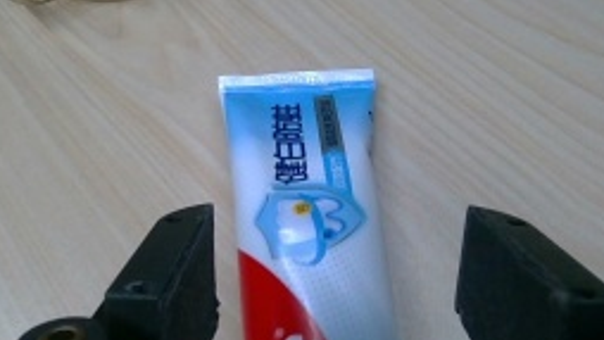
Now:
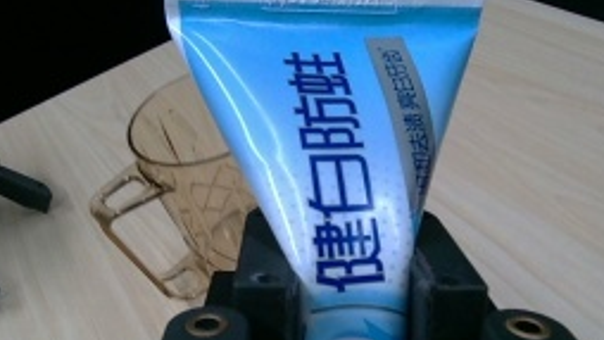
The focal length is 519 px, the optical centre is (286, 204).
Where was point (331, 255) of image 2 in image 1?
moved
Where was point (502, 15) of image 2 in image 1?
out of view
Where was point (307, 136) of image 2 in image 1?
moved
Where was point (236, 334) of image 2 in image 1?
on the gripper
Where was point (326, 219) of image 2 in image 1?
moved
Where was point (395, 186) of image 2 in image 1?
moved
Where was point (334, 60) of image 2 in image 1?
moved
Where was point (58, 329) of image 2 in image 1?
out of view
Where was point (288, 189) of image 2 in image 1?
moved
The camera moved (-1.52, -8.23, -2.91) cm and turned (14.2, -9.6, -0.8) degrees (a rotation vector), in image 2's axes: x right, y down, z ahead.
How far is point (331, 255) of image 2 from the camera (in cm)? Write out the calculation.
Same point in image 1: it moved, so can't triangulate
Depth ≈ 8.2 cm
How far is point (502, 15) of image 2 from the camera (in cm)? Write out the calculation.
Same point in image 1: out of view, so can't triangulate
Depth ≈ 43.8 cm
